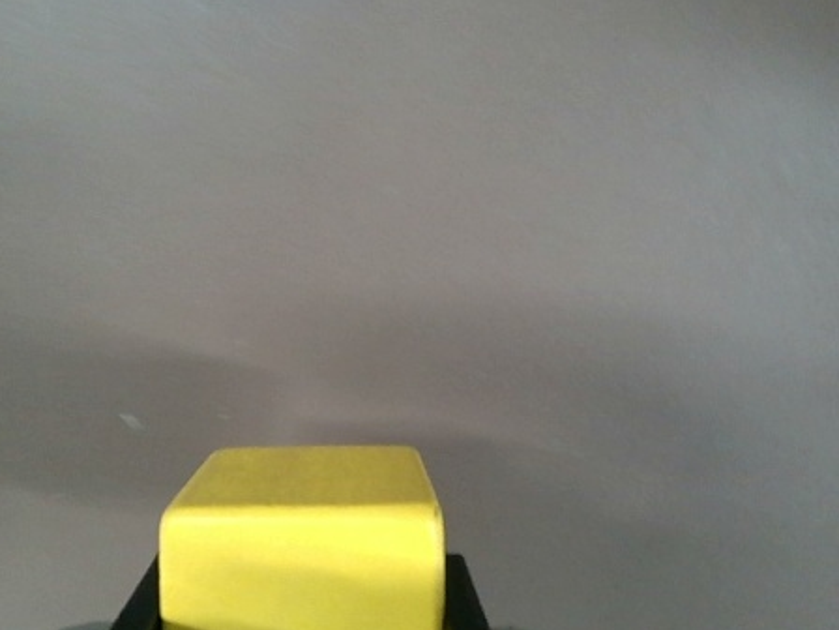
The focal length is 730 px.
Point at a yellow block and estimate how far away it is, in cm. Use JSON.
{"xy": [298, 552], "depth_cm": 13.0}
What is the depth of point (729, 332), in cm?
23.6
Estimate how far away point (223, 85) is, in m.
0.218
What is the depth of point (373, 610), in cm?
13.1
